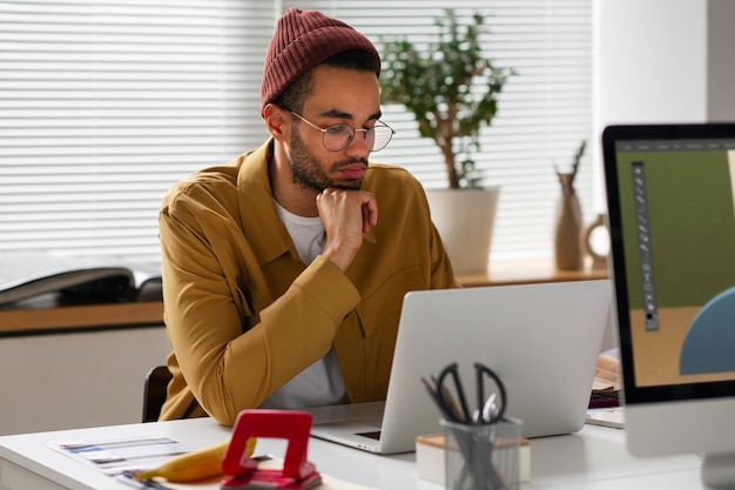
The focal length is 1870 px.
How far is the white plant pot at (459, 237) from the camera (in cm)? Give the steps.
Edges: (462, 188), (462, 275)
True span parallel to the image plane ≈ 22.5 cm
Apparent span = 275 - 188 = 87 px
Distance from the camera = focal length * true span / apparent span = 1870 * 22.5 / 87 = 483.6 cm
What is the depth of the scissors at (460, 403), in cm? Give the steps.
Edges: (427, 391), (507, 391)
True span parallel to the image plane ≈ 11.0 cm
Apparent span = 507 - 427 = 80 px
Distance from the camera = focal length * true span / apparent span = 1870 * 11.0 / 80 = 257.1 cm
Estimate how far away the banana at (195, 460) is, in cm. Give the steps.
Edges: (135, 479), (256, 440)
True span parallel to the image plane ≈ 18.2 cm
Apparent span = sqrt((256 - 135)^2 + (479 - 440)^2) = 127 px
Distance from the camera = focal length * true span / apparent span = 1870 * 18.2 / 127 = 268.0 cm
